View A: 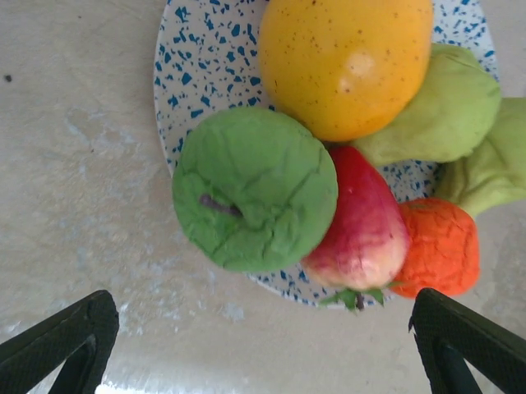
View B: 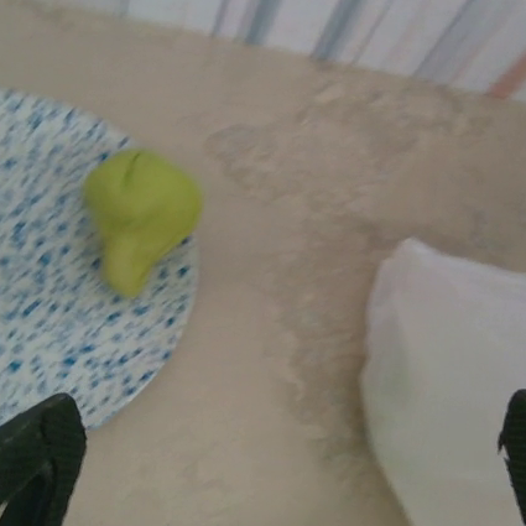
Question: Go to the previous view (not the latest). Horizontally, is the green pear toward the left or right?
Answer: right

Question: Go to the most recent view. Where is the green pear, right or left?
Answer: left

